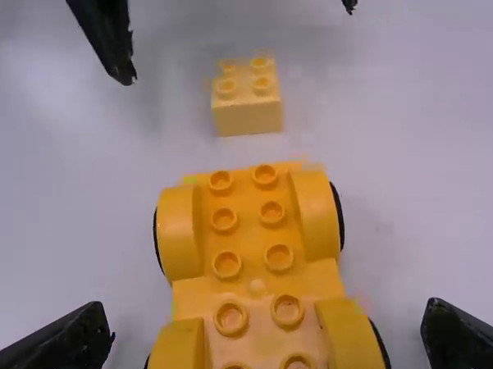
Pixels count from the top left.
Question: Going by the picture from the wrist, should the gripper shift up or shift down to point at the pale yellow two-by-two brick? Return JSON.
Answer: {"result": "up"}

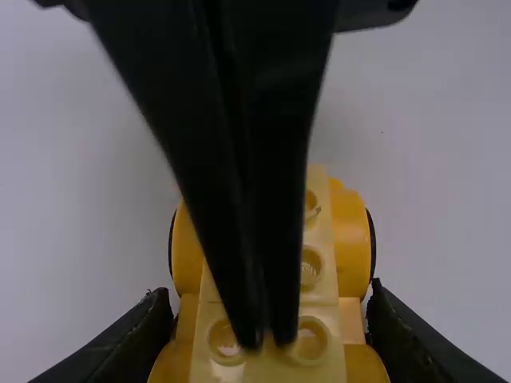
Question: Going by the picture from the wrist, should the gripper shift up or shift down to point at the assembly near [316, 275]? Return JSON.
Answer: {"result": "up"}

